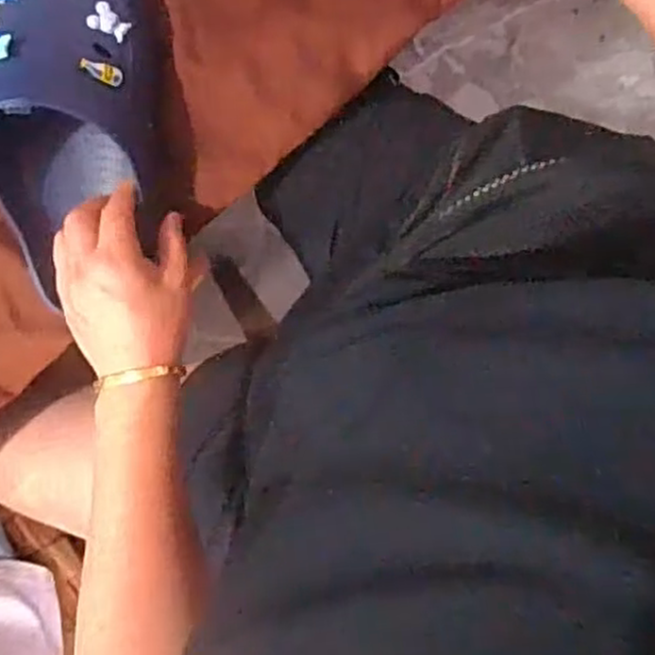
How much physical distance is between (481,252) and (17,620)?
588 millimetres

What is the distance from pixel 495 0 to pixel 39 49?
0.86 metres

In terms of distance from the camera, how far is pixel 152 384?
0.46 m

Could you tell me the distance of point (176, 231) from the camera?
1.608 feet

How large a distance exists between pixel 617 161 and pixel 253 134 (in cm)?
24.8

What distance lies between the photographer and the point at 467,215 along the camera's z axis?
467mm

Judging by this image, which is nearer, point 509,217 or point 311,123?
point 509,217

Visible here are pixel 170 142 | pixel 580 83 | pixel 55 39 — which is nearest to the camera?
pixel 55 39

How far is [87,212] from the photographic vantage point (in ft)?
1.55

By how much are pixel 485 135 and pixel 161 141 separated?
0.22 metres

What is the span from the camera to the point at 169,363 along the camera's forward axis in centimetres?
46.2

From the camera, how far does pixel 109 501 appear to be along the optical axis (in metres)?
0.44

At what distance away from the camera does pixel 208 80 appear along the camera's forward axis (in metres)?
0.51

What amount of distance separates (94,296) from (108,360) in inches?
1.59

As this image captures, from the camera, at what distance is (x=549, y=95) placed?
3.635ft

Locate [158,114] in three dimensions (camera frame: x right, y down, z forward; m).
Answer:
(-0.116, -0.146, 0.482)

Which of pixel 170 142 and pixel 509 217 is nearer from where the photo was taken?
pixel 509 217

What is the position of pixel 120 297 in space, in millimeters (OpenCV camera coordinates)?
(-125, -20, 443)

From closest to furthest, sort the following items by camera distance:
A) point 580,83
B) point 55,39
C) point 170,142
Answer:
point 55,39 → point 170,142 → point 580,83

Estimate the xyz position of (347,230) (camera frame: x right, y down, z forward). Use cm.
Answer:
(1.5, -7.7, 56.3)

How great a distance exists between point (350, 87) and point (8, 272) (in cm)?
28.6

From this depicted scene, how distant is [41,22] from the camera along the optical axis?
0.43 metres

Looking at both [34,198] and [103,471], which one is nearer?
[103,471]
